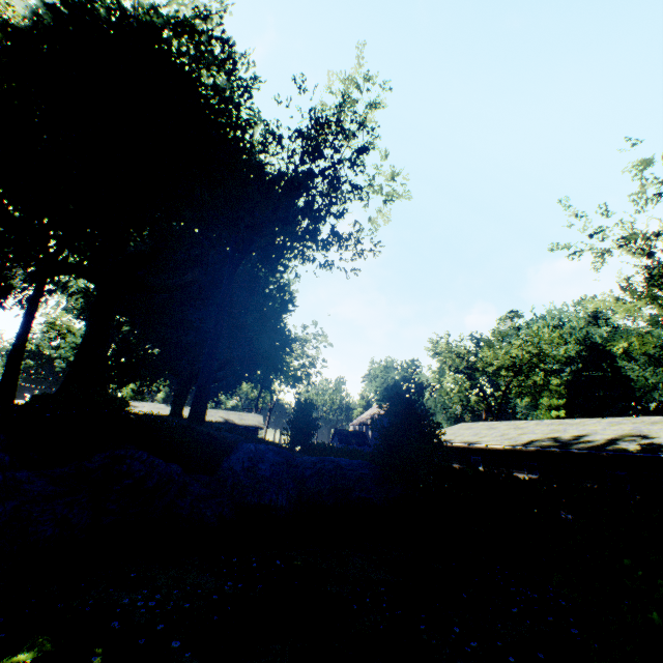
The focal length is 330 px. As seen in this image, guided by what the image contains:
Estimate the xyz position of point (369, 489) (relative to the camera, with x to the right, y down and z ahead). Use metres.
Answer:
(1.47, 6.12, 12.85)

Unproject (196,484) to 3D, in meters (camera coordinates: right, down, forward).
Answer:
(-4.65, 5.25, 11.39)

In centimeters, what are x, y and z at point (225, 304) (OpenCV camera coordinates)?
(-562, -145, 1753)

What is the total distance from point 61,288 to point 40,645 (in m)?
33.8

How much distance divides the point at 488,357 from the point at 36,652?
4662 centimetres

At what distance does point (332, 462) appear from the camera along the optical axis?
495 inches

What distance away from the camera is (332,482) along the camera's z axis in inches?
495

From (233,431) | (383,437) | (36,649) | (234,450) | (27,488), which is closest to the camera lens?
(36,649)

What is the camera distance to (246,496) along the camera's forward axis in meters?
11.6

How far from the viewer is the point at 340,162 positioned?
1980cm

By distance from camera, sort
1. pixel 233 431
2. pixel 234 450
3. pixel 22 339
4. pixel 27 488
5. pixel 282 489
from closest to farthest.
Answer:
pixel 27 488 → pixel 282 489 → pixel 234 450 → pixel 233 431 → pixel 22 339

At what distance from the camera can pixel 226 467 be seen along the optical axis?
40.8ft

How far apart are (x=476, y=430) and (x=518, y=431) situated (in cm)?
491

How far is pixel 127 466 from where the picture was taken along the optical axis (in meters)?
9.18

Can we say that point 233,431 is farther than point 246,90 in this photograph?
No

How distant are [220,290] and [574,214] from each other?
107ft

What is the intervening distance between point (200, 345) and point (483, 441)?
29.8 meters

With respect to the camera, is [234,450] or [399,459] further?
[234,450]

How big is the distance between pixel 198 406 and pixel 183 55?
67.7 feet

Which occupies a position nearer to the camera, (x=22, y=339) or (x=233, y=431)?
(x=233, y=431)

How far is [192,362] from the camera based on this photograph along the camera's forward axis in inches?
1481

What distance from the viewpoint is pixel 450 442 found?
88.3ft

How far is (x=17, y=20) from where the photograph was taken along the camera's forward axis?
1638 cm
